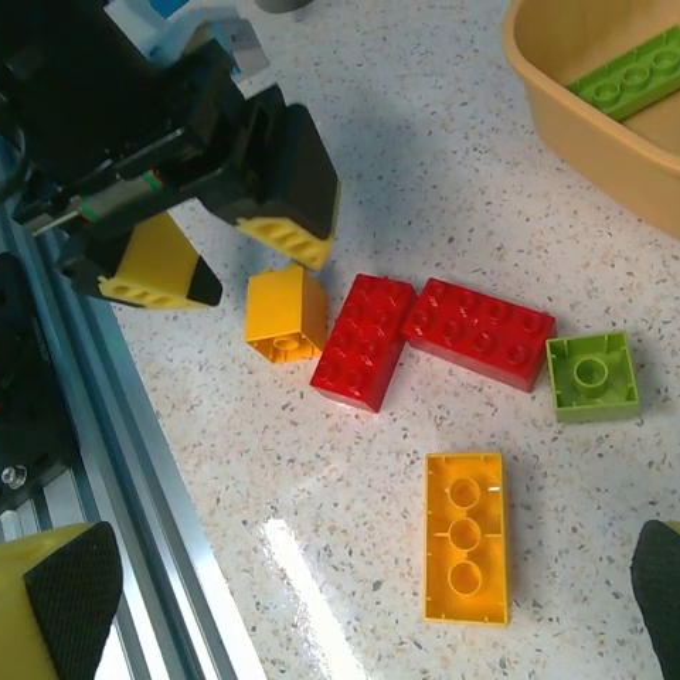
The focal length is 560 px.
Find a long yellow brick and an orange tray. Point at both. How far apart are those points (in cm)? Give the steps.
Long yellow brick: pixel (465, 539), depth: about 21.7 cm
Orange tray: pixel (649, 199), depth: about 23.8 cm
Gap across the image: about 16.2 cm
Depth gap = 23.8 - 21.7 = 2.1 cm
Total distance = sqrt(gap across the image^2 + depth gap^2) = sqrt(16.2^2 + 2.1^2) = 16.3 cm
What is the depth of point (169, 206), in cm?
19.6
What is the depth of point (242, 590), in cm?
25.9
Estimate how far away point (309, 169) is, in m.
0.219
